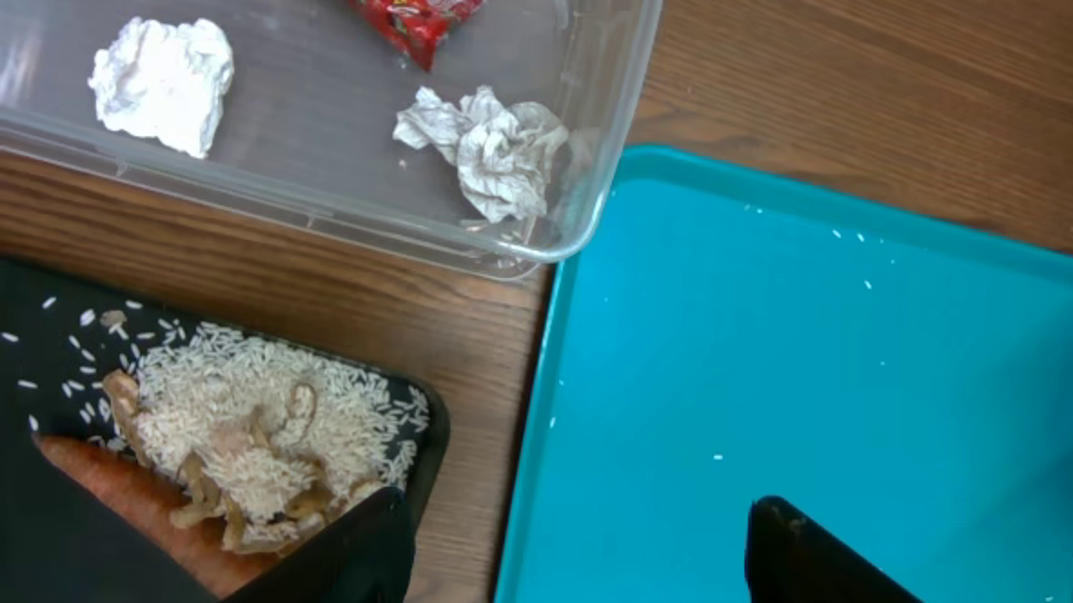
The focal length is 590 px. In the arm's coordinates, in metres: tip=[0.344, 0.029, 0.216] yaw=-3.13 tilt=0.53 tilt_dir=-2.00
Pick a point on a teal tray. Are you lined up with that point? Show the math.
Teal tray: pixel (817, 347)
Spot straight below the gripper: (479, 382)
Offset right in the picture ≈ 0.201 m
Offset up in the picture ≈ 0.018 m
Picture right, in the arm's axes = (cos(yaw), sin(yaw)) = (cos(-3.13), sin(-3.13)) = (-1.000, -0.012)
Picture up, in the arm's axes = (-sin(yaw), cos(yaw)) = (0.012, -1.000)
Move = offset right × picture right + offset up × picture up = 0.201 × (-1.000, -0.012) + 0.018 × (0.012, -1.000) = (-0.201, -0.020) m
Goal = tip + move = (0.344, 0.029) + (-0.201, -0.020) = (0.143, 0.009) m
Distance to move = √((-0.201)² + (-0.020)²) = 0.202 m
Lined up (within 0.02 m)? 0.202 ≥ 0.02, so no
